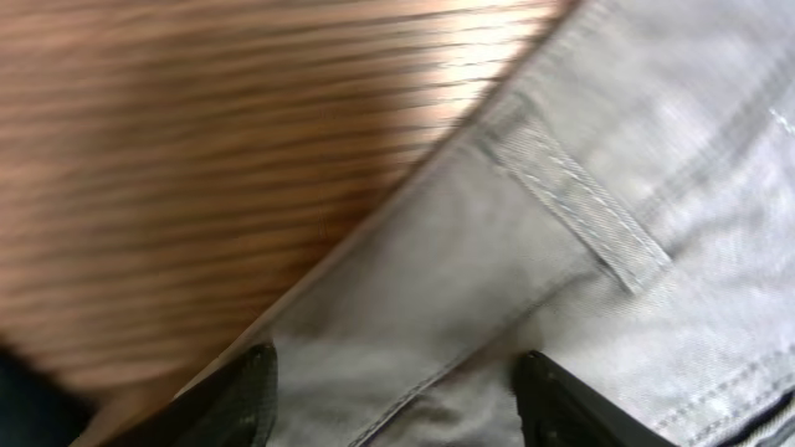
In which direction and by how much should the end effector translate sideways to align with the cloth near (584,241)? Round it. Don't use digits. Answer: Right by two inches.
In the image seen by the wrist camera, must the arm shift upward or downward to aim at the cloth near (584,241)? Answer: Up.
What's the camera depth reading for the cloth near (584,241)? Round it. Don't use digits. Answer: Four inches.
